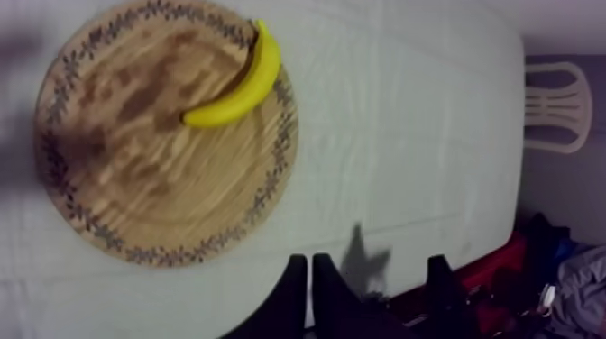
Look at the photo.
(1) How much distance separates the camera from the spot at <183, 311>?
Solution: 40.6 centimetres
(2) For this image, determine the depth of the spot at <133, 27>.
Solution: 32.8 centimetres
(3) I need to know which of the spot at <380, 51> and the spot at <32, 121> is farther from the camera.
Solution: the spot at <380, 51>
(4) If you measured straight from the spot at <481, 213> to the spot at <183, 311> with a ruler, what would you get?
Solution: 72.7 centimetres
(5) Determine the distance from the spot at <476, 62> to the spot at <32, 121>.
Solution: 86.4 centimetres
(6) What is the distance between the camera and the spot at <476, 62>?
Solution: 73.6 centimetres
